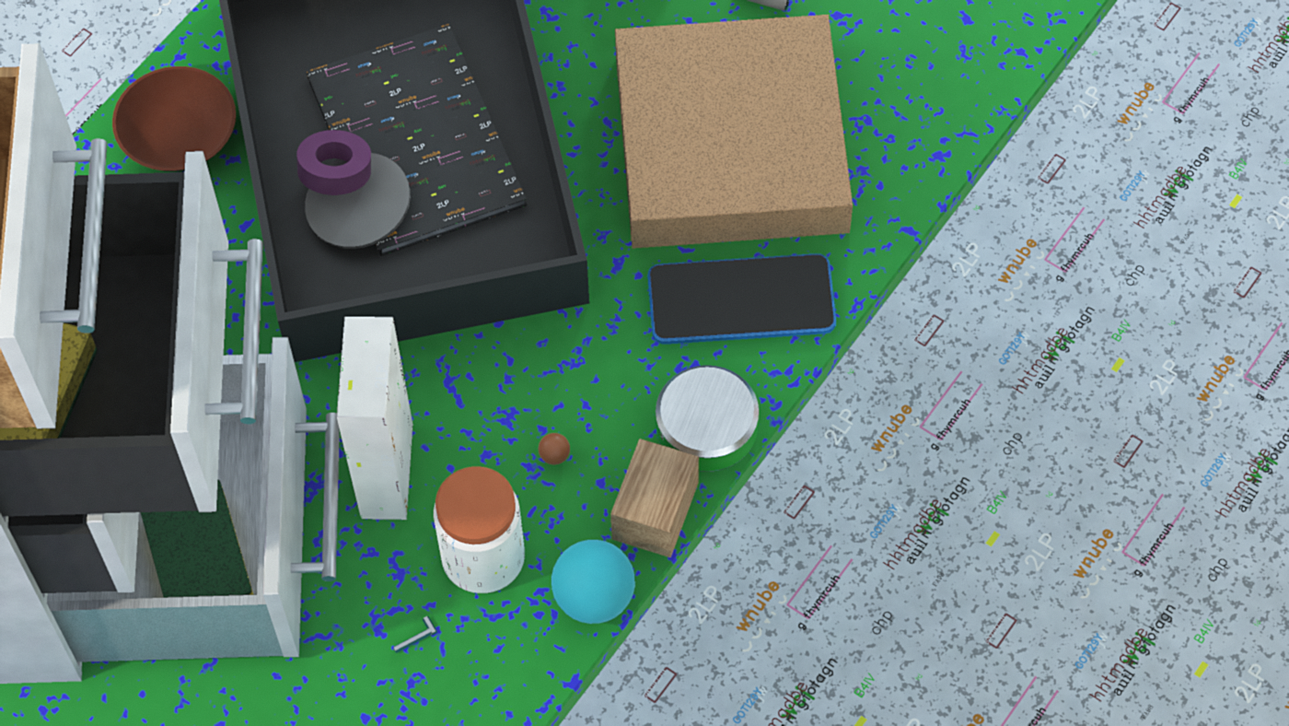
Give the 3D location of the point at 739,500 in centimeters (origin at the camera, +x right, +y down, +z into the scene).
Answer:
(11.1, 16.0, 328.9)

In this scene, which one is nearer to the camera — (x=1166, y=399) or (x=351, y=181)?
(x=351, y=181)

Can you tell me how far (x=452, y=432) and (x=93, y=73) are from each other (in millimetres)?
1395

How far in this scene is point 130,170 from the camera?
2.48m

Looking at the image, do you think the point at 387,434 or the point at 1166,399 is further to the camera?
the point at 1166,399

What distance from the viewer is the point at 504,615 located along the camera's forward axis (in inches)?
89.81

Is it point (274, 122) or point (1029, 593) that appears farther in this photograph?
point (1029, 593)

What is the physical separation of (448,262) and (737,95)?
0.29 metres

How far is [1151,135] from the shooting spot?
3.51 metres

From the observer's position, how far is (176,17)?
3611 millimetres

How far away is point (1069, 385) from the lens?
3.35 metres

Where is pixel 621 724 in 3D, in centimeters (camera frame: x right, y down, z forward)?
(-2.6, 40.5, 316.4)

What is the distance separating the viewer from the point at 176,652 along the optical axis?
224.7 centimetres

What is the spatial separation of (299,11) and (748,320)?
513mm

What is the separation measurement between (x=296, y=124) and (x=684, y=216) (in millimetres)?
365

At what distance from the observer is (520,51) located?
2.53 meters

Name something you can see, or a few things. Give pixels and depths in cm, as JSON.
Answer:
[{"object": "box", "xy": [375, 417], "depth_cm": 215.5}]

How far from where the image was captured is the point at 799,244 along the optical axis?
2.44 meters
